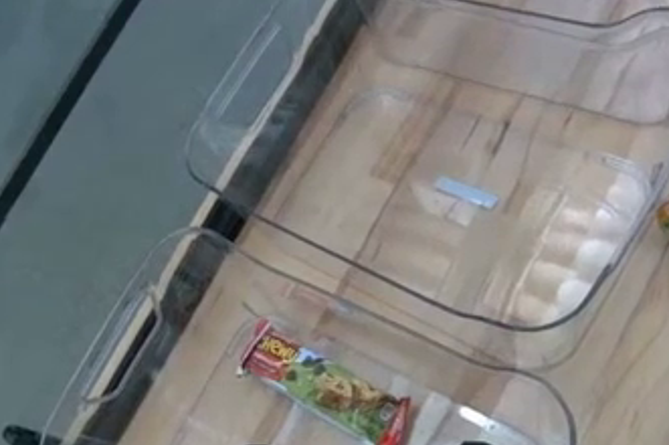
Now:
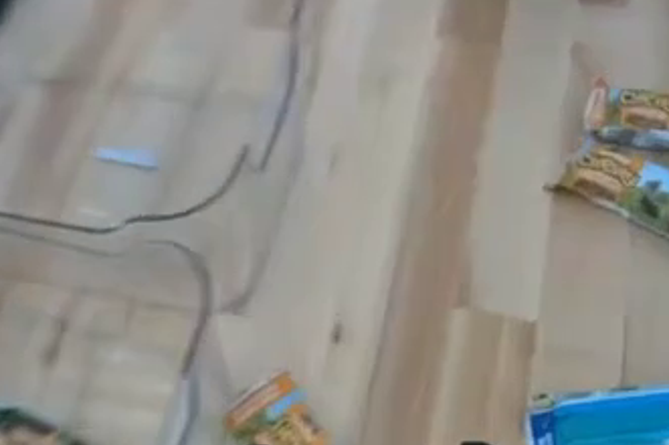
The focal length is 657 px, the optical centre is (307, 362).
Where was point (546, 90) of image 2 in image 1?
out of view
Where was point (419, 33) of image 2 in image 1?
out of view
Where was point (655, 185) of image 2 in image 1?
out of view
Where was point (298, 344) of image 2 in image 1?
out of view
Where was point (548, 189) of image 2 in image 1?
out of view
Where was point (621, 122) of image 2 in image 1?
out of view
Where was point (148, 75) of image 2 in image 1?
out of view
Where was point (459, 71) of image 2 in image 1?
out of view
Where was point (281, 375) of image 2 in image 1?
out of view
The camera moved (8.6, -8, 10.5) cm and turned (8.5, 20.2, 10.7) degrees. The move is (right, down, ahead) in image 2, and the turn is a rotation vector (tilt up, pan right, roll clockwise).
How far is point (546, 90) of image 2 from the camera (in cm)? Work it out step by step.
Same point in image 1: out of view, so can't triangulate
Depth by eye ≈ 40.9 cm
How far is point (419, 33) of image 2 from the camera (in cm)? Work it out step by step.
Same point in image 1: out of view, so can't triangulate
Depth by eye ≈ 43.8 cm
